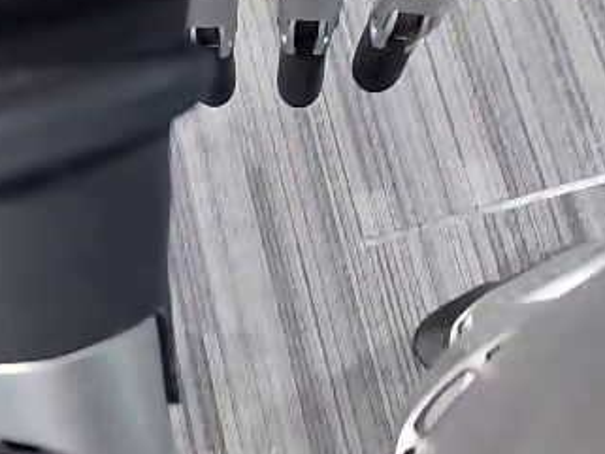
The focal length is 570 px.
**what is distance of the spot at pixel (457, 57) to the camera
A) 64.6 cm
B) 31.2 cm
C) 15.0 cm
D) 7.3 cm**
A

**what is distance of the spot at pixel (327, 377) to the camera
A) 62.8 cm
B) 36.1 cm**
A

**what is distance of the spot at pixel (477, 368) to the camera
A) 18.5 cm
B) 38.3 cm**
A

